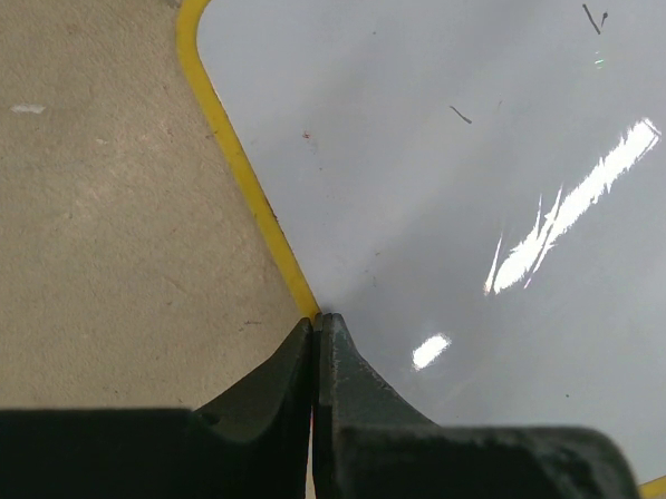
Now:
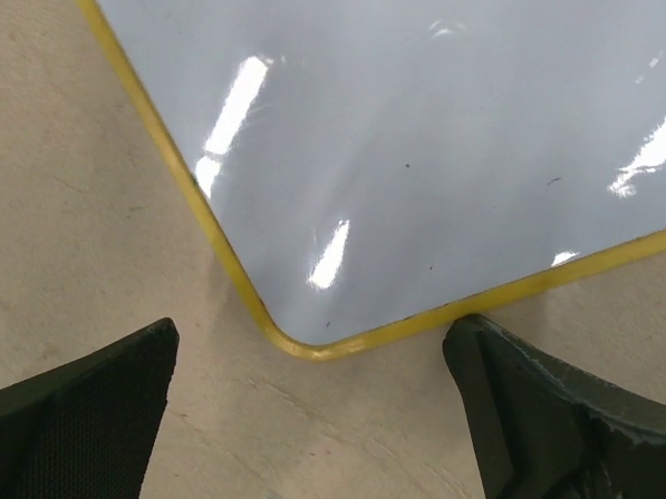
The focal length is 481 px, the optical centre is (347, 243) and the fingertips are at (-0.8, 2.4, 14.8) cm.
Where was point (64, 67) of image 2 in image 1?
[221, 173]
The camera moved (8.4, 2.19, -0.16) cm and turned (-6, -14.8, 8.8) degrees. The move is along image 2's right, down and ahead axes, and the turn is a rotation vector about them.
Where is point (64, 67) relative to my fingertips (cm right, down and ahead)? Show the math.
Same point in image 1: (221, 173)
Lens distortion: small
Without the rotation = (221, 173) rotated by (6, 14.8, -8.8) degrees = (334, 135)
Parallax in x = 334 - 64 = 270 px
Pixels from centre = 334 - 347 = -13 px
Depth = (focal length * move right - pixels from centre * move ahead) / parallax = (481 * 8.4 - (-13) * (-0.16)) / 270 = (4040.4 - 2.08) / 270 = 4038.32 / 270 = 15.0 cm
Right of the camera ≈ -9.0 cm
Down from the camera ≈ -5.6 cm
Offset = (right, down, depth) - fingertips = (-9.0, -5.6, 15.0) - (-0.8, 2.4, 14.8) = (-8.2, -8.0, 0.2) cm
Between the fingers? no
